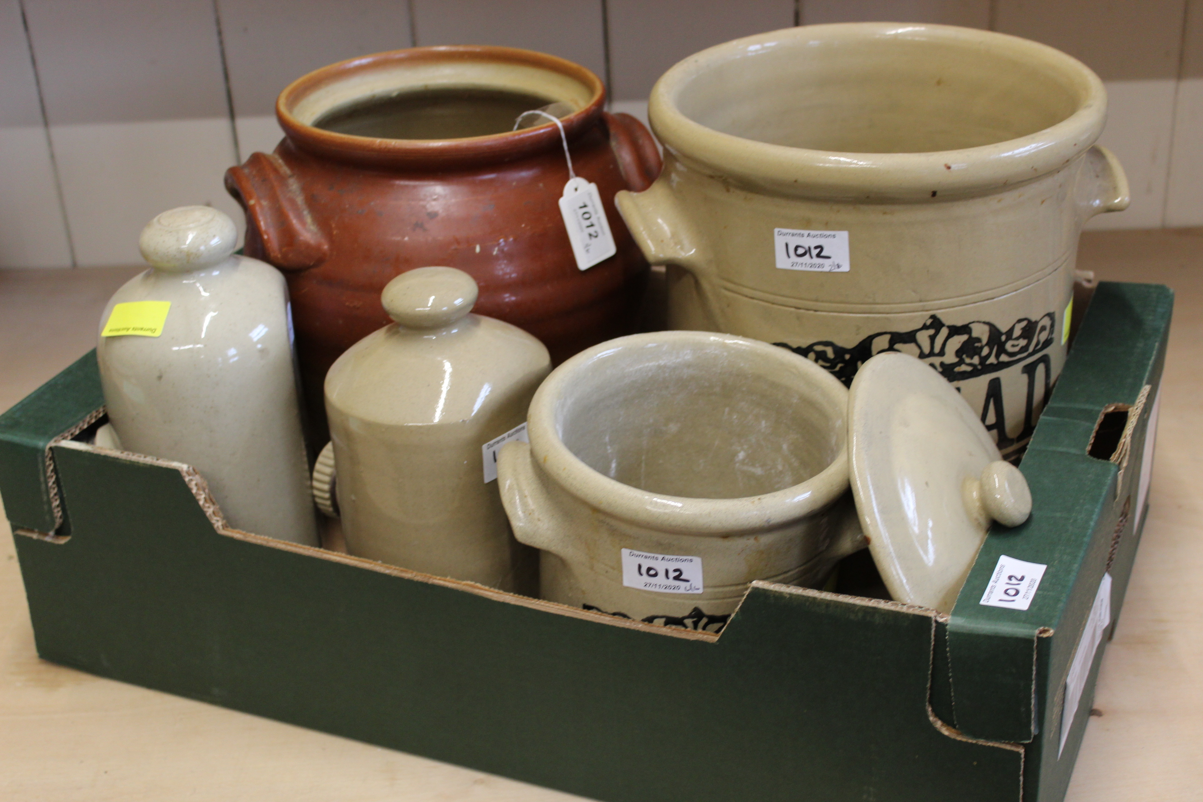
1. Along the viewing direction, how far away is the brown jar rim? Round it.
About 121 centimeters.
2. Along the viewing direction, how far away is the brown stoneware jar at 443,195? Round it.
About 123 centimeters.
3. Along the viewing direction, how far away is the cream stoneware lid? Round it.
About 103 centimeters.
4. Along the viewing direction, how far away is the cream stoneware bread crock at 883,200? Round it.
About 108 centimeters.
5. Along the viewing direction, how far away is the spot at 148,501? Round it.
About 114 centimeters.
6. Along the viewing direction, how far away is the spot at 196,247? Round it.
About 116 centimeters.
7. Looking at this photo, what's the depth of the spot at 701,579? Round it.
About 103 centimeters.
